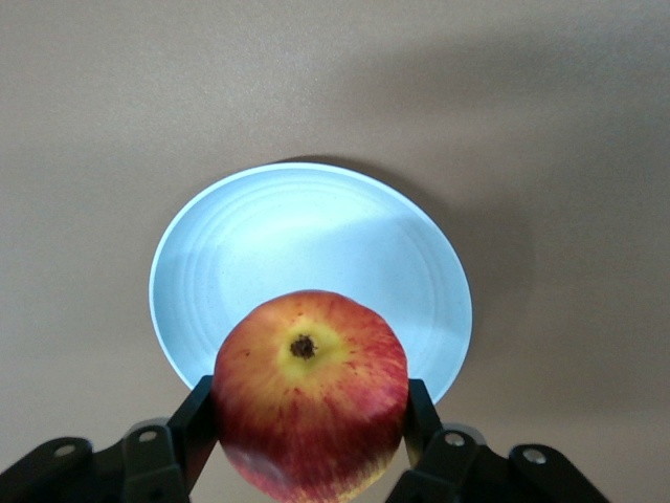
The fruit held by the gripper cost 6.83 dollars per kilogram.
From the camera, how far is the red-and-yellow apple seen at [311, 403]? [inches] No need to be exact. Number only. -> 5
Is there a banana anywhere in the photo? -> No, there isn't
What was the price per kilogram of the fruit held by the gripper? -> 6.83 dollars per kilogram
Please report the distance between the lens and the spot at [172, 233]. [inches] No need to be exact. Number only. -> 9
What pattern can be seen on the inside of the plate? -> Faint concentric rings
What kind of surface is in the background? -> It is a plain, smooth, greyish-beige surface.
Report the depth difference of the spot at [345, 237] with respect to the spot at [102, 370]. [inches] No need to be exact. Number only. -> -3
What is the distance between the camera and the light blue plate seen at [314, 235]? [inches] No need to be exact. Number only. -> 10
